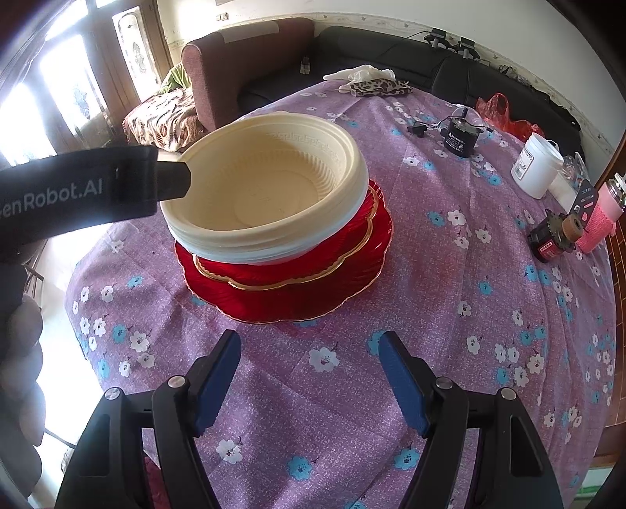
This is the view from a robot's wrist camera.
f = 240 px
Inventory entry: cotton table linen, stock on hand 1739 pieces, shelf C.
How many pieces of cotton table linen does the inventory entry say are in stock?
The entry lists 1739 pieces in stock.
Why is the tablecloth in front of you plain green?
It isn't plain green; the tablecloth is purple with white and blue flowers.
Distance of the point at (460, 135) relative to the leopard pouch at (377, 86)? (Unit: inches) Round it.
roughly 10 inches
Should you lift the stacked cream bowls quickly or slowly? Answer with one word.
Slowly
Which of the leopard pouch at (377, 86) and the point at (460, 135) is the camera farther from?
The farther one is the leopard pouch.
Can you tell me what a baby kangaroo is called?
A joey
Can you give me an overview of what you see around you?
I'm looking at a table covered with a purple floral cloth, with cream bowls stacked on red, gold-edged plates. Several containers, a red plastic bag and some small dark items sit toward the far and right sides. Behind the table there is a dark sofa, and bright light comes in through doors or windows on the left.
